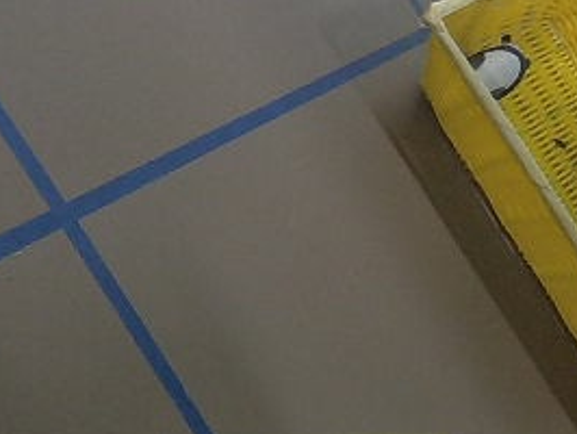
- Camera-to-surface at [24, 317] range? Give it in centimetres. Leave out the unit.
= 43.6
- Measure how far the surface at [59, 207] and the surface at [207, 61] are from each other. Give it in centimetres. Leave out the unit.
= 15.3
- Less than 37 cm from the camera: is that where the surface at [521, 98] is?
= no
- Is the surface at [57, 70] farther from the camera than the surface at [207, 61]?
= no
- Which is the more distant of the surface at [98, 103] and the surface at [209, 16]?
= surface at [209, 16]
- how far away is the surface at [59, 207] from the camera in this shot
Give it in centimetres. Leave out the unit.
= 47.3
